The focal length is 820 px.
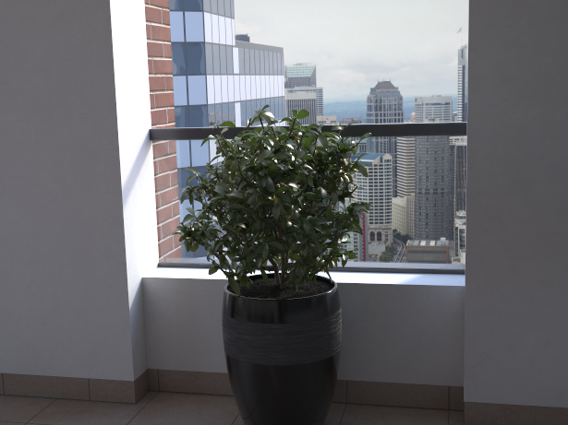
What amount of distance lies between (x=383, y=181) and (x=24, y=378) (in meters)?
1.71

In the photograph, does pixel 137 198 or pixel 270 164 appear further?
pixel 137 198

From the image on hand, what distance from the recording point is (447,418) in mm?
3119

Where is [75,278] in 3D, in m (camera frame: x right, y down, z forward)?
(-0.84, 0.27, 3.28)

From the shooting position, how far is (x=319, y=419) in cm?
295

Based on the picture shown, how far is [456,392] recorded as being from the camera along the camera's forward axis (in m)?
3.17

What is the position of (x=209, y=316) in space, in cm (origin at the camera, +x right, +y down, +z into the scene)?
(-31, 43, 334)

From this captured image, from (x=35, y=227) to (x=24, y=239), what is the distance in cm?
7

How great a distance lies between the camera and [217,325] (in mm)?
3344

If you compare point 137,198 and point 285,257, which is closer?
point 285,257

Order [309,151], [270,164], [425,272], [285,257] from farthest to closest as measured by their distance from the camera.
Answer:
[425,272] → [285,257] → [309,151] → [270,164]

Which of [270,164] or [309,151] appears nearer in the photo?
[270,164]

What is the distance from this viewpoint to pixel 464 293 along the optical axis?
311 cm

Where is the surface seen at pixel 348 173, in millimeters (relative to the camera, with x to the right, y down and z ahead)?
(227, -136, 2902)

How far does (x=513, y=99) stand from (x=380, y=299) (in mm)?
904

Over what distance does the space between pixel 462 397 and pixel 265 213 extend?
1.09m

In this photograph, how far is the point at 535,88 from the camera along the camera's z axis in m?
2.80

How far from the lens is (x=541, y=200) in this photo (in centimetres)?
285

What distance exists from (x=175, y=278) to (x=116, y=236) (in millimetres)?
310

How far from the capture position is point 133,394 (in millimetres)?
3307

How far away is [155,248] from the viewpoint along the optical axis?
353cm

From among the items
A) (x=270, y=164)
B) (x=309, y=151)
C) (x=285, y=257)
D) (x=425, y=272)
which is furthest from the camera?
(x=425, y=272)

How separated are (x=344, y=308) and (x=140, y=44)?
1357 mm
